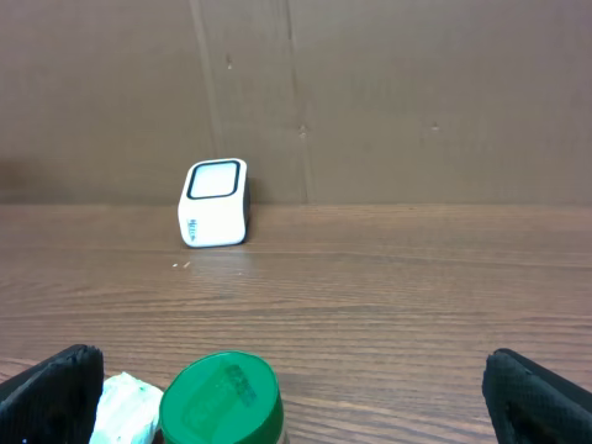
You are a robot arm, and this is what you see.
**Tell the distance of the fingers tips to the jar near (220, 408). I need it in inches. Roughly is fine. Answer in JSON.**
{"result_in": 5}

